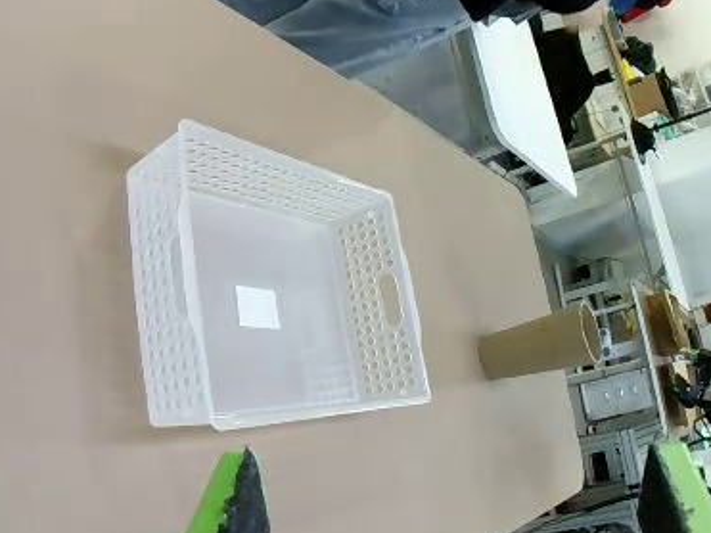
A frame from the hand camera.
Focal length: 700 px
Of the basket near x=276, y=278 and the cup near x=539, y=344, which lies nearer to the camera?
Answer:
basket
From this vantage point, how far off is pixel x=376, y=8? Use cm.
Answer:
125.3
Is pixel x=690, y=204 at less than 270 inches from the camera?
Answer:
yes
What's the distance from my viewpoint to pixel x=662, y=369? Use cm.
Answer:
236.0
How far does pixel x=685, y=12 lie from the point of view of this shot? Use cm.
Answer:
421.9
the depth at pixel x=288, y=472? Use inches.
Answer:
22.3
